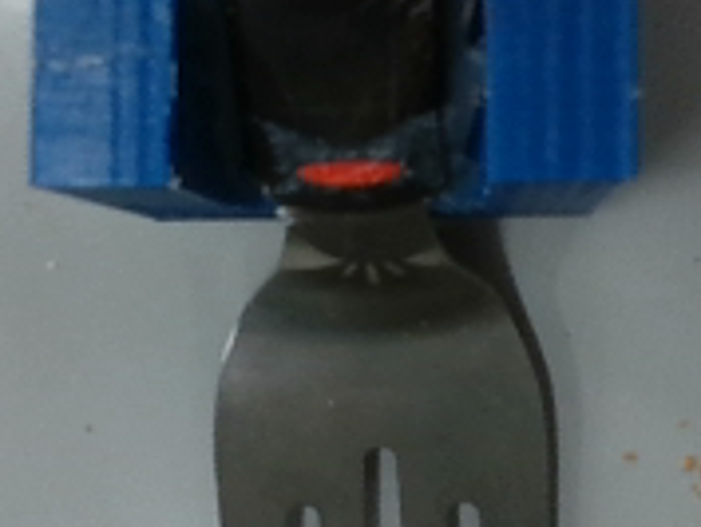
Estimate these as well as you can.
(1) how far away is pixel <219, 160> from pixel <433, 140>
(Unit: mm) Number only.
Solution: 20
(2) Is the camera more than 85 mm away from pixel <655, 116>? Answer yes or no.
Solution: Yes.
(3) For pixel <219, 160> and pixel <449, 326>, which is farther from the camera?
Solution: pixel <449, 326>
